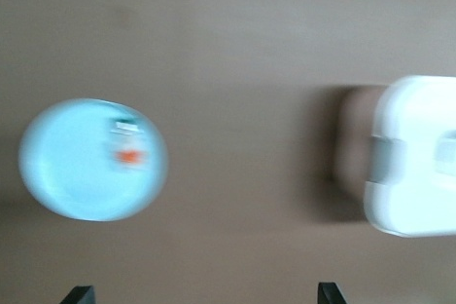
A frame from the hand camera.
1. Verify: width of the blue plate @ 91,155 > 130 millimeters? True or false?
true
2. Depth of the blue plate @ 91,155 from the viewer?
The camera is 573 millimeters from the blue plate @ 91,155.
